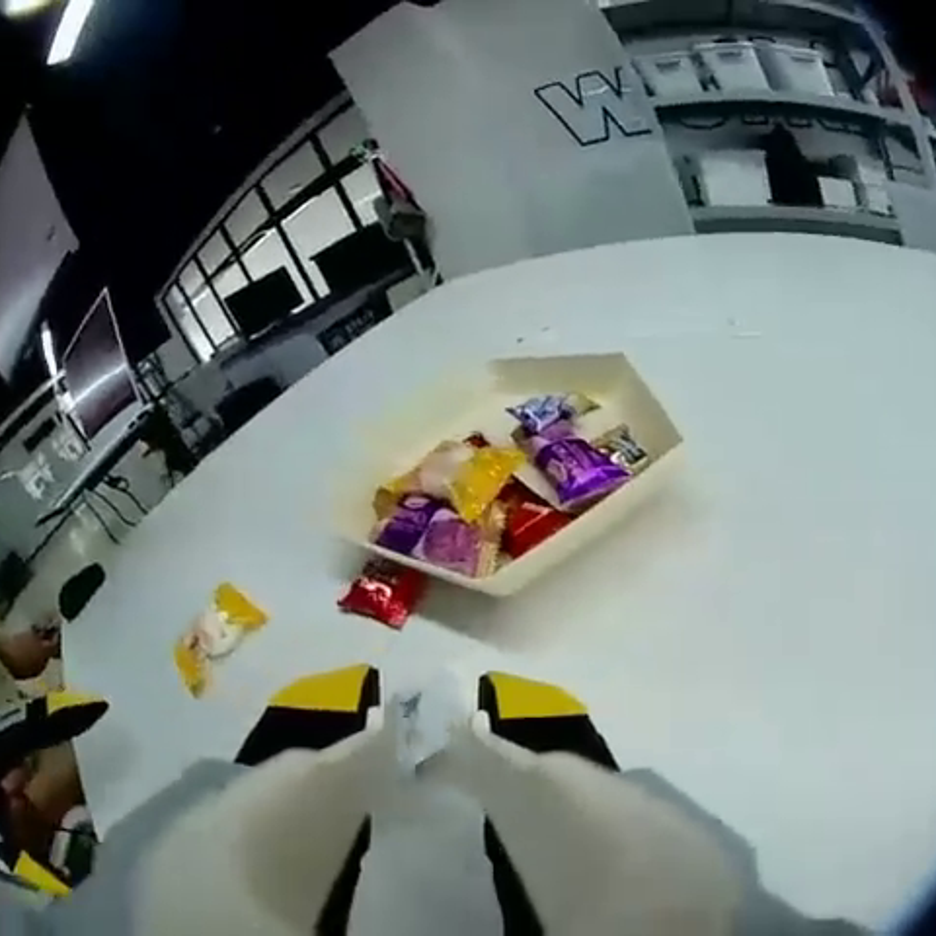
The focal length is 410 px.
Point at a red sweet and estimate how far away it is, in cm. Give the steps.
Position in the image: (389, 589)
Edges: (374, 617), (393, 564)
Apparent span = √((393 − 374)² + (617 − 564)²) = 56 px
Physical span ≈ 3.0 cm
Depth = focal length × physical span ÷ apparent span = 410 × 3.0 ÷ 56 = 22.0 cm
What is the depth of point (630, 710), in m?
0.117
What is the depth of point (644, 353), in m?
0.307
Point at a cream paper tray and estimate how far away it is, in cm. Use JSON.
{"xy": [467, 404], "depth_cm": 32.1}
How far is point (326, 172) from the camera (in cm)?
287.5
